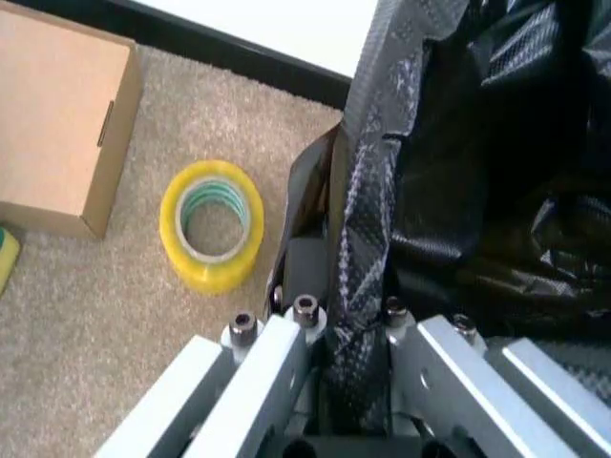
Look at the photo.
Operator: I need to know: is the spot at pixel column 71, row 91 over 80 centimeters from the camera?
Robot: No
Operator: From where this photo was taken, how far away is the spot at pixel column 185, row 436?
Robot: About 6.8 centimeters
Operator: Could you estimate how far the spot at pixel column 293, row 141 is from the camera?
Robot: About 48.8 centimeters
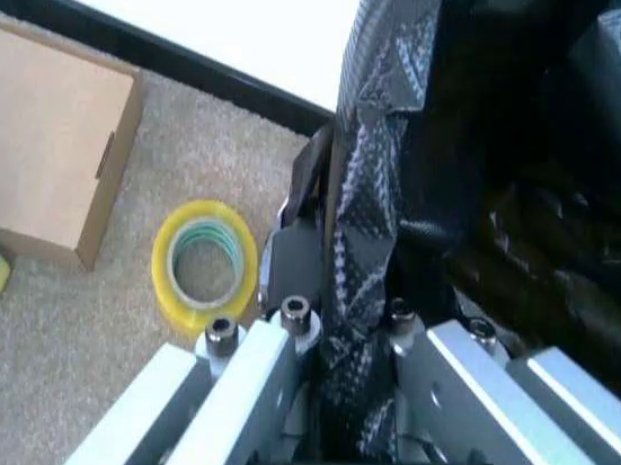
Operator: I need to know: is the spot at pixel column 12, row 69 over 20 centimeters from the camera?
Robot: Yes
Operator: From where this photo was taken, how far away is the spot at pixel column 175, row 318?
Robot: About 40.0 centimeters
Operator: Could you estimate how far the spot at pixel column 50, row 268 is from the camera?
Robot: About 39.6 centimeters
